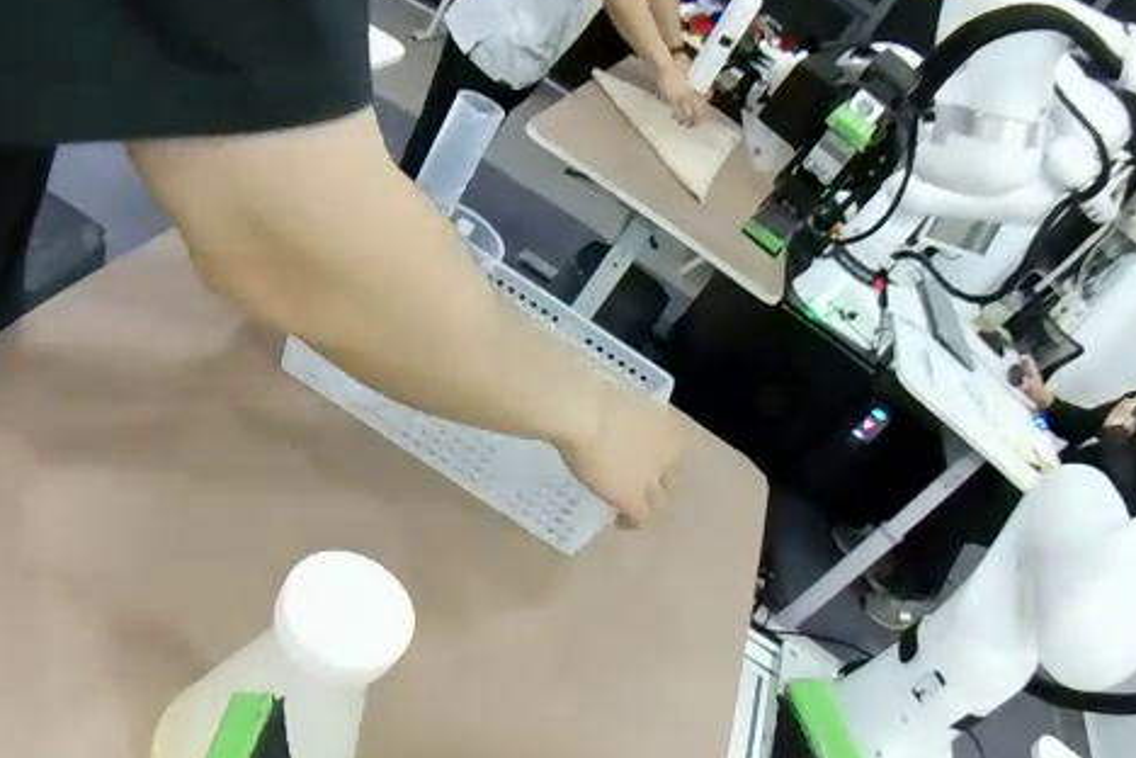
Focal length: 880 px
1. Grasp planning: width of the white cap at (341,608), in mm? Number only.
50
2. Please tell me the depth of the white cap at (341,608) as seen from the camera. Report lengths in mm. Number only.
315
